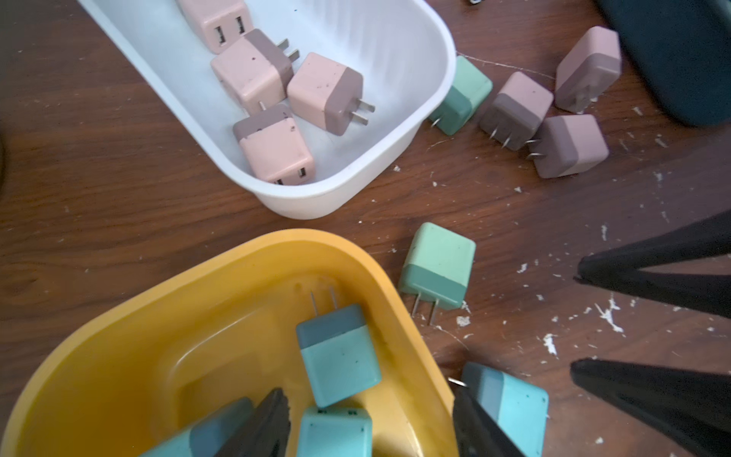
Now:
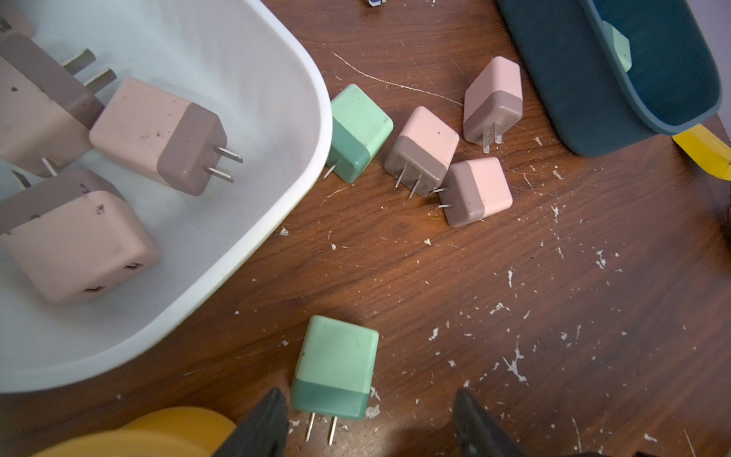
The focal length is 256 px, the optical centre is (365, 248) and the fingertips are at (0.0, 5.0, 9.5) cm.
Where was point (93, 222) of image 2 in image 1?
[288, 136]
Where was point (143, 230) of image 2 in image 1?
[309, 151]
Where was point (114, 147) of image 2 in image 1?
[300, 94]
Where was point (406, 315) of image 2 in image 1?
[496, 247]
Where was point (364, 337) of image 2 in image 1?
[463, 243]
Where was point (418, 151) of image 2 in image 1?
[515, 105]
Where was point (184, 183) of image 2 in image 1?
[337, 120]
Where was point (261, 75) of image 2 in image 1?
[396, 44]
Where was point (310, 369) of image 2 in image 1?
[420, 257]
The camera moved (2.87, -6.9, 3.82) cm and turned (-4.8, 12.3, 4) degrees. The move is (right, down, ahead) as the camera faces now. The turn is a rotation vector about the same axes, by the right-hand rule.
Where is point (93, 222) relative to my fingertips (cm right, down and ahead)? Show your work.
In image 1: (288, 136)
Lens distortion: small, but non-square pixels can throw off triangulation
Depth ≈ 11.4 cm
Right of the camera = (x − centre x) × depth / focal length = (93 − 365) × 11.4 / 256 = -12.1 cm
Down from the camera = (y − centre y) × depth / focal length = (222 − 248) × 11.4 / 256 = -1.2 cm
Offset = (right, down, depth) − fingertips = (-12.1, -1.2, 11.4) − (0.0, 5.0, 9.5) = (-12.1, -6.2, 1.9) cm
Between the fingers? no
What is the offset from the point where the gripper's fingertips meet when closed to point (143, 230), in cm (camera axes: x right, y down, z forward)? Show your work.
In image 1: (309, 151)
Lens distortion: small, but non-square pixels can throw off triangulation
Depth ≈ 13.2 cm
Right of the camera = (x − centre x) × depth / focal length = (143 − 365) × 13.2 / 256 = -11.4 cm
Down from the camera = (y − centre y) × depth / focal length = (230 − 248) × 13.2 / 256 = -0.9 cm
Offset = (right, down, depth) − fingertips = (-11.4, -0.9, 13.2) − (0.0, 5.0, 9.5) = (-11.4, -5.9, 3.7) cm
Between the fingers? no
